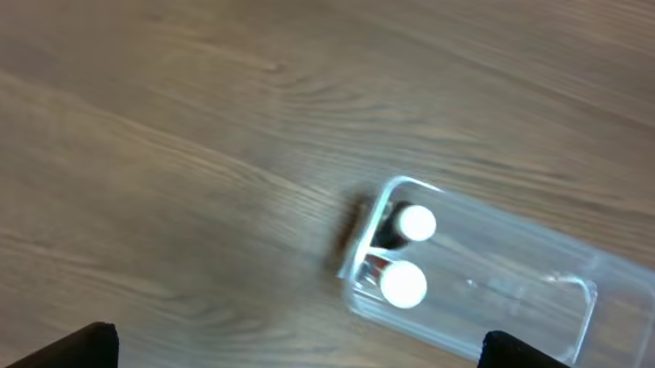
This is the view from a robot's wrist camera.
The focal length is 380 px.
How far in front of the tool tip does the container located at 520,281 sit along the tool axis, ignoring sideways offset, in cm? Digits only. -> 29.3
Is the white cap located at 403,285 located on the left relative to the gripper in this image? -> No.
Figure out whether the container located at 520,281 lies left or right of the hand. -> right
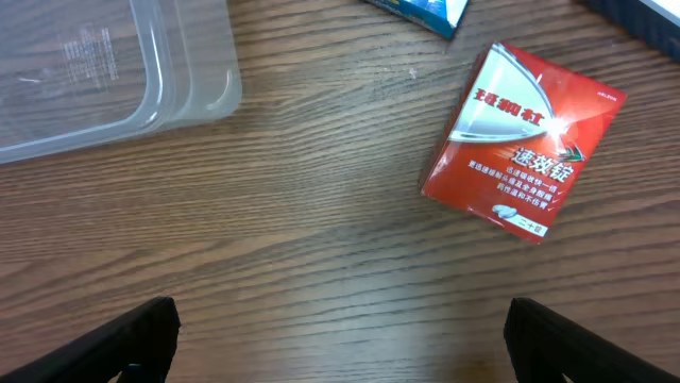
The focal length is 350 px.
How far in front of the tool tip does the container located at 119,67 sit along the tool axis, ignoring sideways offset, in cm? Digits only. -> 18.6
Is the red packet located at 534,113 located on the left relative to the gripper in this image? -> No.
Figure out whether the container located at 119,67 lies left or right of the hand. -> left
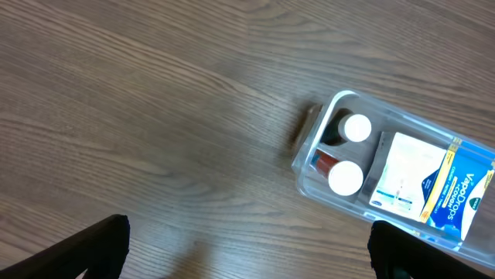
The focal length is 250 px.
How far in front of the tool tip does the white cap located at 346,173 sit along the tool axis, ignoring sideways offset, in cm? Digits only. -> 13.6
Is the white cap located at 346,173 located on the left relative to the gripper in this image? -> No.
